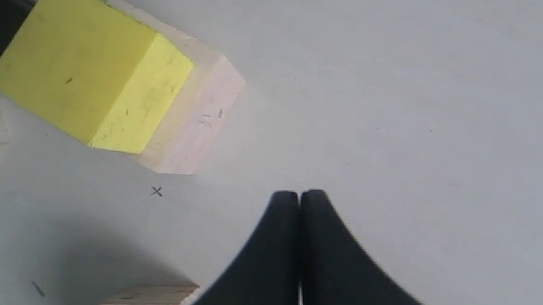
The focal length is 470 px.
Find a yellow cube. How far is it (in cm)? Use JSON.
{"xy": [98, 73], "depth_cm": 21.5}
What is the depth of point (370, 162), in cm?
33.4
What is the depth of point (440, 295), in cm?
31.3
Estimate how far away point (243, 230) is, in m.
0.333
